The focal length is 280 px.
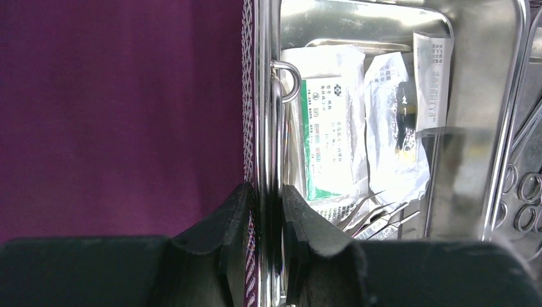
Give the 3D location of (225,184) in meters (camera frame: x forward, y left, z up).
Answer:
(0.183, 0.029, -0.020)

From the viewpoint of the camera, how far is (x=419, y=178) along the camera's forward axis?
0.210 m

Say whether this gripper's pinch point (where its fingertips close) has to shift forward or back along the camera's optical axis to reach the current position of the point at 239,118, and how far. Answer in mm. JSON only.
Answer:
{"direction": "forward", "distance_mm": 28}

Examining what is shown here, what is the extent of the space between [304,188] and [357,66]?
0.086 m

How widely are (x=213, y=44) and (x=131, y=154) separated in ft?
0.267

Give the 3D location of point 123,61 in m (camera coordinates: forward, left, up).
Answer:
(0.154, 0.081, 0.052)

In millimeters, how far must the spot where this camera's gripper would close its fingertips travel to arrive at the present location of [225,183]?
43

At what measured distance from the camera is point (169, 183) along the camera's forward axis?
0.567ft

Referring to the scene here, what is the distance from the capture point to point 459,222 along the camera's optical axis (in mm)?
215

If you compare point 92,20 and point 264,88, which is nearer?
point 264,88

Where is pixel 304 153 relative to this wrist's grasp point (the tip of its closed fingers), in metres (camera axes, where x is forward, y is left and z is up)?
(0.029, -0.025, 0.019)

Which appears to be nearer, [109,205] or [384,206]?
[109,205]

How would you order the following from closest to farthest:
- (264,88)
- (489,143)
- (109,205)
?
(264,88) → (109,205) → (489,143)

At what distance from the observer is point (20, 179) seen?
0.496 feet

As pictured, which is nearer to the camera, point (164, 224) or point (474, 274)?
point (474, 274)

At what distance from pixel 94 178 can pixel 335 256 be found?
0.168 m

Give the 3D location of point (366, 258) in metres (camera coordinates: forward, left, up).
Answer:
(0.032, -0.011, -0.012)

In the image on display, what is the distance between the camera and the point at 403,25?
185 millimetres

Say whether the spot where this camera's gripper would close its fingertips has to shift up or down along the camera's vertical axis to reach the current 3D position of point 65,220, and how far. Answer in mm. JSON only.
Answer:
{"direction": "down", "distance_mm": 21}

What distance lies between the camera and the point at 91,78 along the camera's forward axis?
0.151 meters

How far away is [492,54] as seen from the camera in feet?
0.582

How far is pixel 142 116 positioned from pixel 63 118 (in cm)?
4.0

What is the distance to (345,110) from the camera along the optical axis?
0.593 ft

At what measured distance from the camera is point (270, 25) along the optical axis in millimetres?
110

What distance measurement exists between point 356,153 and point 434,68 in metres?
0.084

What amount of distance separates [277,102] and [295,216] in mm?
47

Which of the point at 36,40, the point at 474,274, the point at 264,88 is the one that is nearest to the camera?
the point at 474,274
